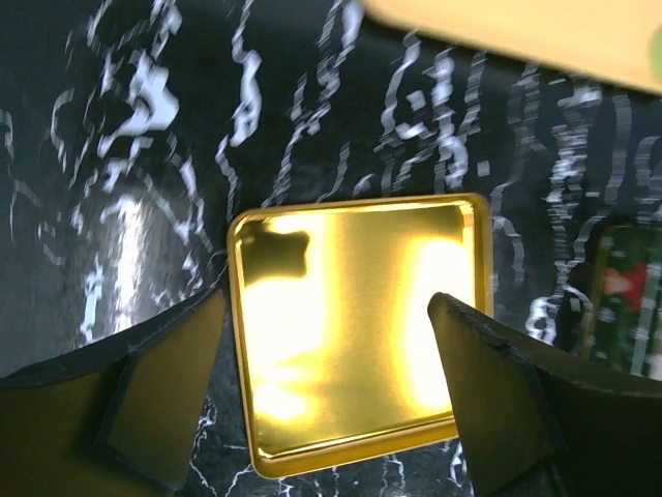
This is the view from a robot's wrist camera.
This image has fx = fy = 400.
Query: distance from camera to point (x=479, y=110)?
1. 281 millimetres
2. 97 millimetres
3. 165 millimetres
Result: 1. 281 millimetres
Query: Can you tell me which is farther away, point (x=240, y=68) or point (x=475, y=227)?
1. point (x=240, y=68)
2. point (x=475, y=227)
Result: 2. point (x=475, y=227)
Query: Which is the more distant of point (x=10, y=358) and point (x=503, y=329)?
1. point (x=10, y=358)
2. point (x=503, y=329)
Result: 1. point (x=10, y=358)
